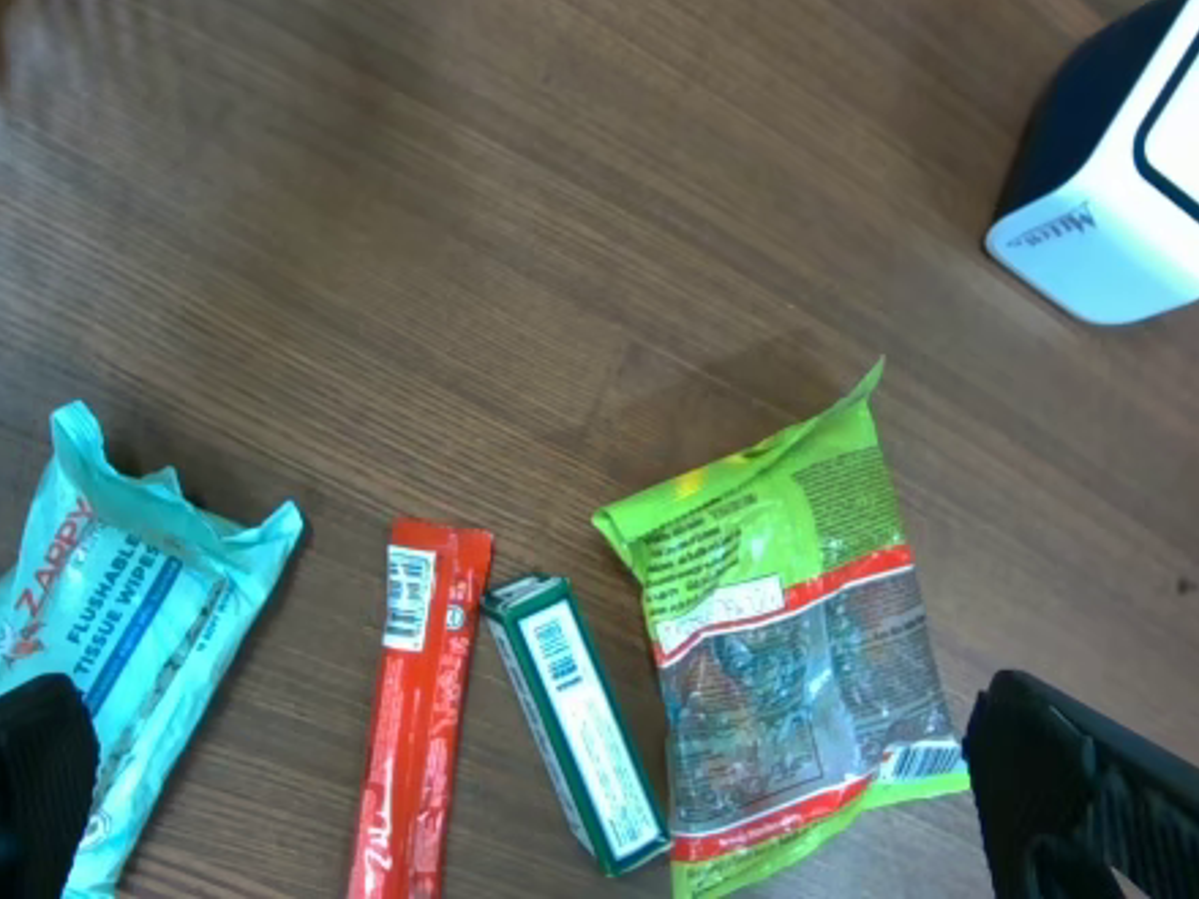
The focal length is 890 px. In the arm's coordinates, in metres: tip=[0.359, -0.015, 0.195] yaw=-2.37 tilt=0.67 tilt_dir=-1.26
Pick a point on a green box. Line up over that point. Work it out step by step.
Green box: at (538, 625)
Going straight down, the gripper lands at: (322, 590)
Gap right in the image: about 0.062 m
Gap up in the image: about -0.009 m
Image right, in the arm's axes = (cos(yaw), sin(yaw)) = (cos(-2.37), sin(-2.37)) = (-0.717, -0.697)
Image up, in the arm's axes = (-sin(yaw), cos(yaw)) = (0.697, -0.717)
Move = gap right * image right + gap up * image up = 0.062 * (-0.717, -0.697) + (-0.009) * (0.697, -0.717) = (-0.051, -0.037) m
Goal = tip + move = (0.359, -0.015) + (-0.051, -0.037) = (0.308, -0.052) m
Length of the move = sqrt((-0.051)^2 + (-0.037)^2) = 0.063 m
Already lined up (within 0.02 m)? 0.063 >= 0.02, so no
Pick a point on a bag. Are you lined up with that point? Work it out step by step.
Bag: at (126, 603)
Going straight down, the gripper lands at: (322, 590)
Gap right in the image: about -0.057 m
Gap up in the image: about -0.001 m
Image right, in the arm's axes = (cos(yaw), sin(yaw)) = (cos(-2.37), sin(-2.37)) = (-0.717, -0.697)
Image up, in the arm's axes = (-sin(yaw), cos(yaw)) = (0.697, -0.717)
Move = gap right * image right + gap up * image up = -0.057 * (-0.717, -0.697) + (-0.001) * (0.697, -0.717) = (0.040, 0.040) m
Goal = tip + move = (0.359, -0.015) + (0.040, 0.040) = (0.399, 0.025) m
Length of the move = sqrt(0.040^2 + 0.040^2) = 0.057 m
Lined up (within 0.02 m)? 0.057 >= 0.02, so no
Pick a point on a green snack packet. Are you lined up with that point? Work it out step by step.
Green snack packet: at (761, 546)
Going straight down, the gripper lands at: (322, 590)
Gap right in the image: about 0.143 m
Gap up in the image: about 0.016 m
Image right, in the arm's axes = (cos(yaw), sin(yaw)) = (cos(-2.37), sin(-2.37)) = (-0.717, -0.697)
Image up, in the arm's axes = (-sin(yaw), cos(yaw)) = (0.697, -0.717)
Move = gap right * image right + gap up * image up = 0.143 * (-0.717, -0.697) + 0.016 * (0.697, -0.717) = (-0.091, -0.111) m
Goal = tip + move = (0.359, -0.015) + (-0.091, -0.111) = (0.268, -0.126) m
Length of the move = sqrt((-0.091)^2 + (-0.111)^2) = 0.144 m
Lined up (within 0.02 m)? 0.144 >= 0.02, so no
